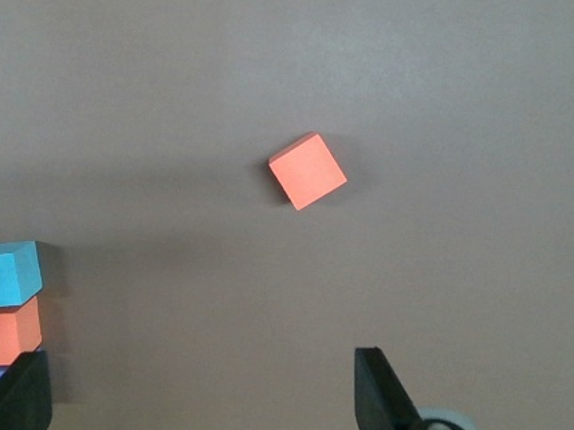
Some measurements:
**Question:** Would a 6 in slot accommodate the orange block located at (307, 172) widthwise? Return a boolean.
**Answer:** true

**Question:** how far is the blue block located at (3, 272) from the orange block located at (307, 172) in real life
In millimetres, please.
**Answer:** 356 mm

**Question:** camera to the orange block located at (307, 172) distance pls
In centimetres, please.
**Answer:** 55 cm

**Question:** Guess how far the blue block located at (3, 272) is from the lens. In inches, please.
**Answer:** 23 in

